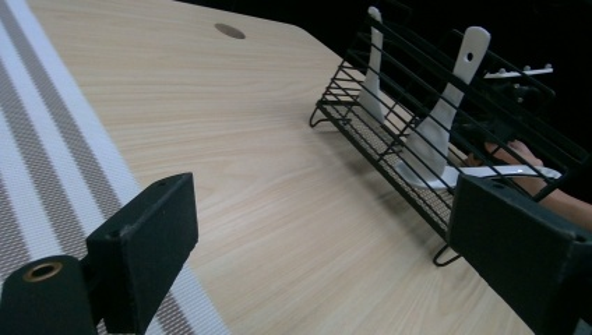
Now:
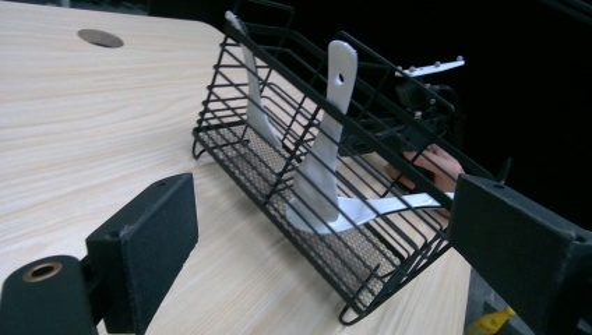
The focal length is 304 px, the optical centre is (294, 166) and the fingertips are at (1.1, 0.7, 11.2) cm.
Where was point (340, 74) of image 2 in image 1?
[470, 53]
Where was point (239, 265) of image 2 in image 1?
[353, 207]
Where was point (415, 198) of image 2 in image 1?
[505, 169]
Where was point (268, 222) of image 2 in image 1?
[375, 179]
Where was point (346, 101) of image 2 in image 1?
[471, 76]
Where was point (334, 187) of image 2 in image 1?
[445, 146]
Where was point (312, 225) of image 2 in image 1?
[424, 178]
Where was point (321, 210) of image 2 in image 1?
[434, 165]
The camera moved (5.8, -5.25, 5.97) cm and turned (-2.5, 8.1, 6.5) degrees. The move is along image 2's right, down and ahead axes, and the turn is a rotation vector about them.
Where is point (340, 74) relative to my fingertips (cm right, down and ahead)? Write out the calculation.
Match in image 1: (470, 53)
Lens distortion: small
Corrected for the turn = (470, 53) rotated by (2.5, -8.1, -6.5) degrees = (406, 29)
Parallax in x = 406 − 340 = 66 px
Pixels from centre = 406 − 294 = 112 px
Depth = (focal length × move right − pixels from centre × move ahead) ÷ parallax = (304 × 5.8 − 112 × 5.97) ÷ 66 = (1763.2 − 668.64) ÷ 66 = 1094.56 ÷ 66 = 16.6 cm
Right of the camera = (x − centre x) × depth ÷ focal length = (340 − 294) × 16.6 ÷ 304 = 2.5 cm
Down from the camera = (y − centre y) × depth ÷ focal length = (74 − 166) × 16.6 ÷ 304 = -5.0 cm
Offset = (right, down, depth) − fingertips = (2.5, -5.0, 16.6) − (1.1, 0.7, 11.2) = (1.4, -5.7, 5.4) cm
Would closing now pinch that exact spot? no
